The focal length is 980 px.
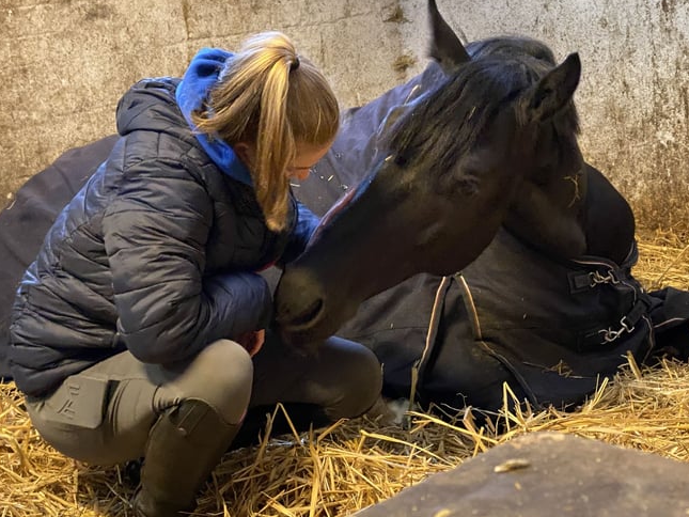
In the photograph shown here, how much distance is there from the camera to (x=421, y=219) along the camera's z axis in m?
2.36

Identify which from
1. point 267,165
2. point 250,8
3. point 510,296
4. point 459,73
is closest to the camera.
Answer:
point 267,165

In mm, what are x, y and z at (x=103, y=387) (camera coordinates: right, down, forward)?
(-530, 283, 2169)

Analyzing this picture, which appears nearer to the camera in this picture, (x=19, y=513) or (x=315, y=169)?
(x=19, y=513)

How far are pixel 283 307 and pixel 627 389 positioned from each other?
1.10 metres

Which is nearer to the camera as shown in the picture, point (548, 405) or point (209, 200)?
point (209, 200)

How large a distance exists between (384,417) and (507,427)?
43 cm

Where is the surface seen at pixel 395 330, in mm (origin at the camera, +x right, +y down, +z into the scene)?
(153, 215, 2927)

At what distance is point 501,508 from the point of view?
1251 mm

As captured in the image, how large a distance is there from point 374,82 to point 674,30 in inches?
60.1

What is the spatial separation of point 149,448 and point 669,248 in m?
2.69

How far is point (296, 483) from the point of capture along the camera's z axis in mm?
2351

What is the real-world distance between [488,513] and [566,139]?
144cm

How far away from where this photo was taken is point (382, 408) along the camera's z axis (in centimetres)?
276

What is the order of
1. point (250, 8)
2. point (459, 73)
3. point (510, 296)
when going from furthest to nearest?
1. point (250, 8)
2. point (510, 296)
3. point (459, 73)

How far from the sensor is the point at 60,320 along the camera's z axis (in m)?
2.17

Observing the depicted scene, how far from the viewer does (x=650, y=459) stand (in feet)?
4.41

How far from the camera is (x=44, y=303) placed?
2.18 metres

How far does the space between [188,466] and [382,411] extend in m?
0.74

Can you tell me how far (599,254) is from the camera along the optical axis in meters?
3.02

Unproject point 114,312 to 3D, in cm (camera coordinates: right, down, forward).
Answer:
(-50, 12, 213)

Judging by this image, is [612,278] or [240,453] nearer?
[240,453]

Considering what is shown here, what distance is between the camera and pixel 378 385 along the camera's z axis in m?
2.57
